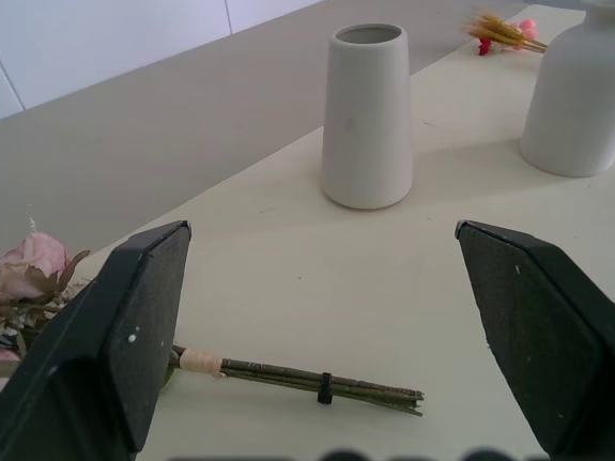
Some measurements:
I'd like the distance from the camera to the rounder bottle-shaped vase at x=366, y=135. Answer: ~31.5 cm
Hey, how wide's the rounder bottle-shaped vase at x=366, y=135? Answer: ~6.4 cm
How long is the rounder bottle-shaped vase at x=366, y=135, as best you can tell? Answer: ~14.3 cm
